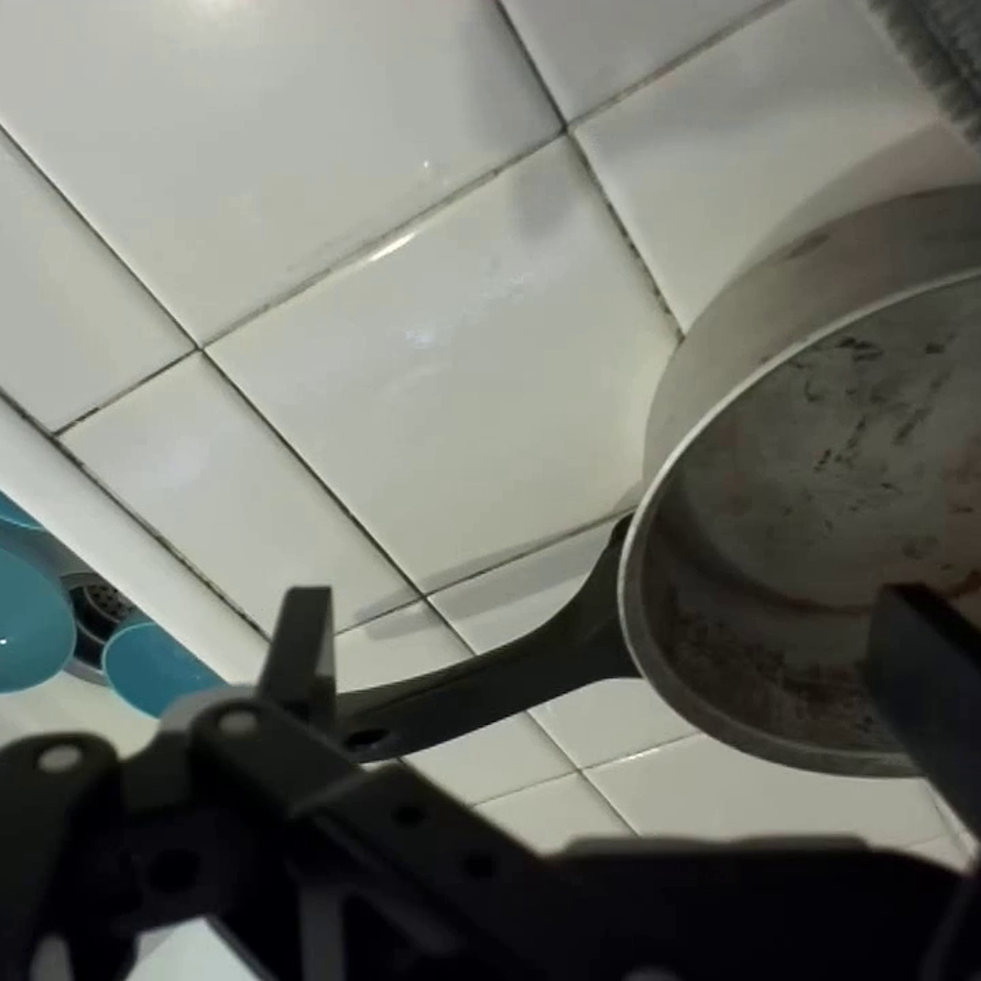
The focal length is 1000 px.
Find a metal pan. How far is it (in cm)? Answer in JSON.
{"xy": [968, 410], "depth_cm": 26.8}
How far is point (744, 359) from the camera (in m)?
0.207
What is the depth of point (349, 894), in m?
0.091
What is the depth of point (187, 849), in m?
0.113
